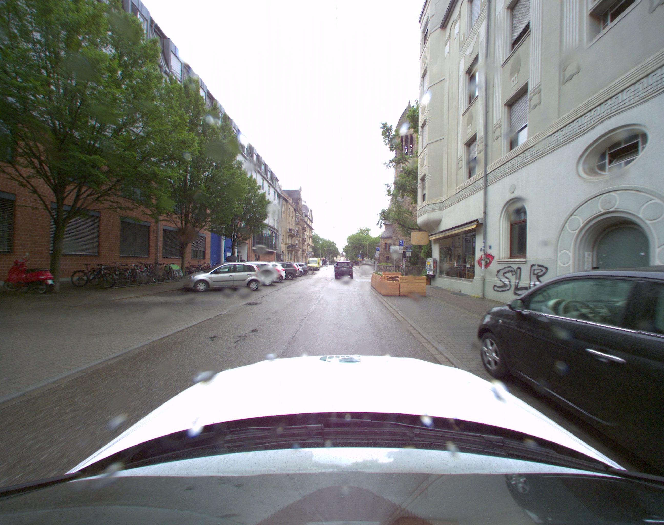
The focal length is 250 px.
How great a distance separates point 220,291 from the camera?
504 inches

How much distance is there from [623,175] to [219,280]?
45.8 feet

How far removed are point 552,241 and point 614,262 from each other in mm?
1544

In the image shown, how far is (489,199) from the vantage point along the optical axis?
10.2 metres

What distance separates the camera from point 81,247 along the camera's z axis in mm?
13427

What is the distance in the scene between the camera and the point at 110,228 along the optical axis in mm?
14920

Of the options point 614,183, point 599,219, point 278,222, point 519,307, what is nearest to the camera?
point 519,307

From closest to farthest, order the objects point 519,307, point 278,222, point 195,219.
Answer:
point 519,307
point 195,219
point 278,222

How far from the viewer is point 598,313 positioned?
2747 millimetres

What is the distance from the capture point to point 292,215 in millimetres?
65073

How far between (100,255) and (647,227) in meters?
21.9

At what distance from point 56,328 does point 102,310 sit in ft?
5.93

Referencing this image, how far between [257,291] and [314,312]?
6.53 m

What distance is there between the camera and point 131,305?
27.5 feet

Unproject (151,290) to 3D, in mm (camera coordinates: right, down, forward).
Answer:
(-8446, 1344, 11322)

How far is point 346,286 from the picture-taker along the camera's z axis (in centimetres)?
1591

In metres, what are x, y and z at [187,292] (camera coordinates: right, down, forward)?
(-7.21, 1.48, 11.99)

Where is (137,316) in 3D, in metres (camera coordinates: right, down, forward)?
(-5.46, 1.50, 6.83)

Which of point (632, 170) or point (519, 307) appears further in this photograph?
point (632, 170)

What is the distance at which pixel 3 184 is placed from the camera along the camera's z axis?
10272 millimetres

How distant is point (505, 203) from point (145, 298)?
1429 cm

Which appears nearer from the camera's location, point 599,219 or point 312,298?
point 599,219

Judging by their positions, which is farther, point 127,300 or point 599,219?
point 127,300
